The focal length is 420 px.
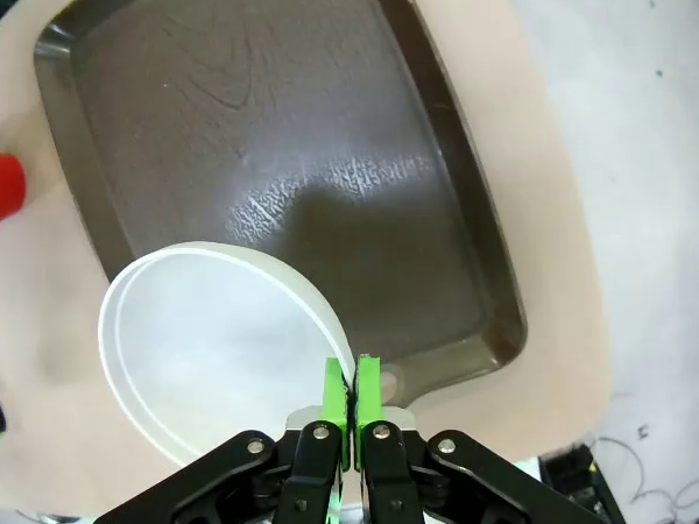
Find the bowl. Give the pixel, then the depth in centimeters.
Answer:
[214, 345], 16.8 centimeters

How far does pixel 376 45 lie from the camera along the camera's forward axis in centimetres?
25.1

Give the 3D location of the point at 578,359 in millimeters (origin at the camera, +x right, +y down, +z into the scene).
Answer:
(184, 77, 299)

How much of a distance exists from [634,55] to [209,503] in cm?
143.7

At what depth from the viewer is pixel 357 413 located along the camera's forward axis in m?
0.120

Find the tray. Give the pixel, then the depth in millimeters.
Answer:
[273, 122], 273 millimeters

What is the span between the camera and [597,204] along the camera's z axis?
110.6 centimetres

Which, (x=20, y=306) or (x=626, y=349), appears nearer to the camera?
(x=20, y=306)

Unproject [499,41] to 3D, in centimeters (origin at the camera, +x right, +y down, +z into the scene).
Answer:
(10.0, -14.8, 24.4)

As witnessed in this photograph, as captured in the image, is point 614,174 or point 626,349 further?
point 626,349

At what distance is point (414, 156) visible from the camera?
270mm

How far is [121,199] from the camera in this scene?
30.1 cm

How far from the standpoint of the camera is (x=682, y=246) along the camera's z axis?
43.06 inches

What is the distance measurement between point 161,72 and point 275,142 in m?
0.107

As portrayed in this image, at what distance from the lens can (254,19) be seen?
0.253m

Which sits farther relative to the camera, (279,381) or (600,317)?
(600,317)

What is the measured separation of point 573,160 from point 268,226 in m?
1.095

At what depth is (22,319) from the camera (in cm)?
35.6

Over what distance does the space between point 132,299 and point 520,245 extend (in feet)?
0.803
